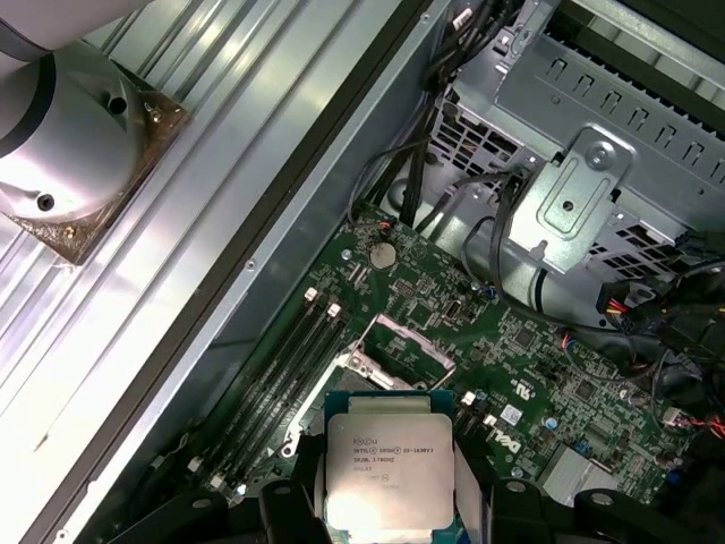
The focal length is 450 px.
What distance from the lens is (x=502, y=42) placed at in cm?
26.5

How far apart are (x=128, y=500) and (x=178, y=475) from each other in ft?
0.176

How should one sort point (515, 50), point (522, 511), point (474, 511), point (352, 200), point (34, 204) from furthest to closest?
1. point (34, 204)
2. point (352, 200)
3. point (515, 50)
4. point (474, 511)
5. point (522, 511)

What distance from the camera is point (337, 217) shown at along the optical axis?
12.79 inches

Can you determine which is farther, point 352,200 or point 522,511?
point 352,200

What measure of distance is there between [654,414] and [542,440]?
84mm

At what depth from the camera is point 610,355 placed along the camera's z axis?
13.52 inches

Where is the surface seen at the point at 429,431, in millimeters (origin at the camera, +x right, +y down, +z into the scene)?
(22, 51, 148)

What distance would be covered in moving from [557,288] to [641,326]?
0.102 meters

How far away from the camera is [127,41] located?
0.383 m

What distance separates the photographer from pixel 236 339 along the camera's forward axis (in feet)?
0.907

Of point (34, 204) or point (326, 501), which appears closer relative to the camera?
point (326, 501)

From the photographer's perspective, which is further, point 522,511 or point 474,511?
point 474,511

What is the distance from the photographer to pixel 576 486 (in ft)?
1.038

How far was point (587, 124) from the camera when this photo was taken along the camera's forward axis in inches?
10.46

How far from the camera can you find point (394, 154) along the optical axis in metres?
0.366

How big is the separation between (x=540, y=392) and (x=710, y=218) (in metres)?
0.157

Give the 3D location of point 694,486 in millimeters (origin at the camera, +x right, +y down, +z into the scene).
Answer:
(233, 146, 311)

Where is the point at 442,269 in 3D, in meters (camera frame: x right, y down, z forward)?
(0.061, -0.006, 0.342)

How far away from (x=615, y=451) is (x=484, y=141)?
0.244m

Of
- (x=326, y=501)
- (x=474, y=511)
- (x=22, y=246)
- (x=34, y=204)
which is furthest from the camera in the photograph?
(x=22, y=246)

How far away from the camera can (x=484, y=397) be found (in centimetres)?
33.0

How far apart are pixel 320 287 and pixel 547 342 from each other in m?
0.176
